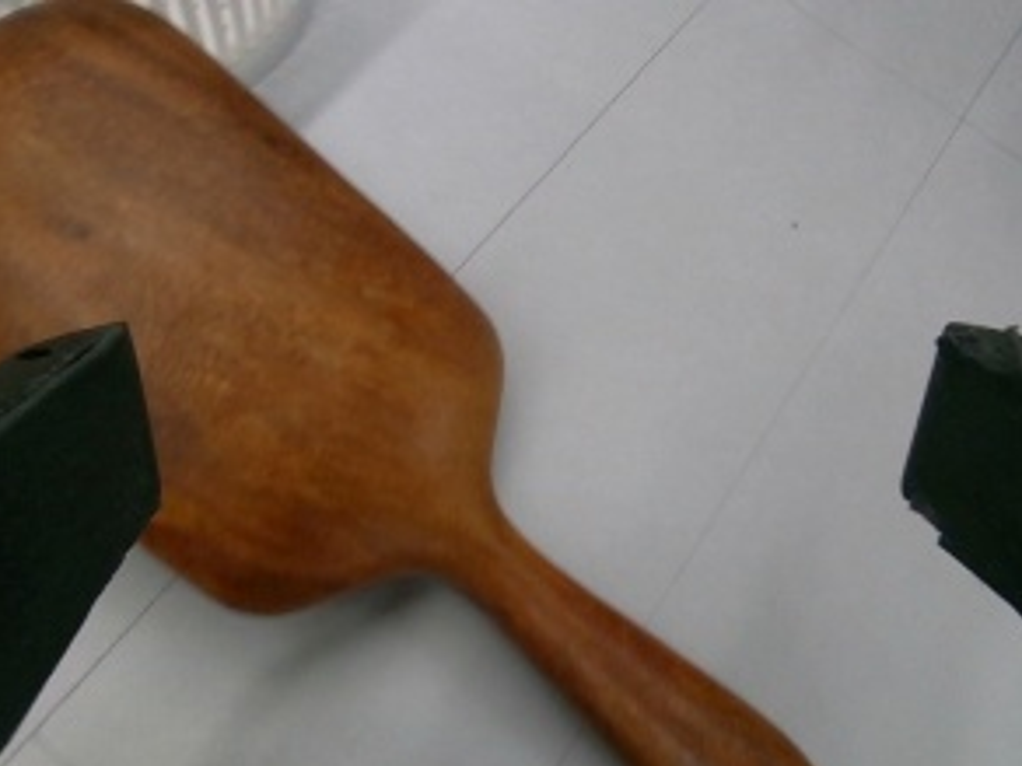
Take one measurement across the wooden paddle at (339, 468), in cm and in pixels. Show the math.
True span ≈ 7.7 cm
Edges: (225, 601), (477, 309)
Span in the image = √((477 - 225)² + (601 - 309)²) = 386 px
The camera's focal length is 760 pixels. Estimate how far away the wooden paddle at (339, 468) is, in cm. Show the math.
Depth = focal length × true span / span in the image = 760 × 7.7 / 386 = 15.2 cm
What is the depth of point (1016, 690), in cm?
19.0
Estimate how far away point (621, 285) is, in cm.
21.1
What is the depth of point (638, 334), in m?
0.207
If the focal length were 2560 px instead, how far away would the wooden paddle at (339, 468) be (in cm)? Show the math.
Depth = focal length × true span / span in the image = 2560 × 7.7 / 386 = 51.1 cm
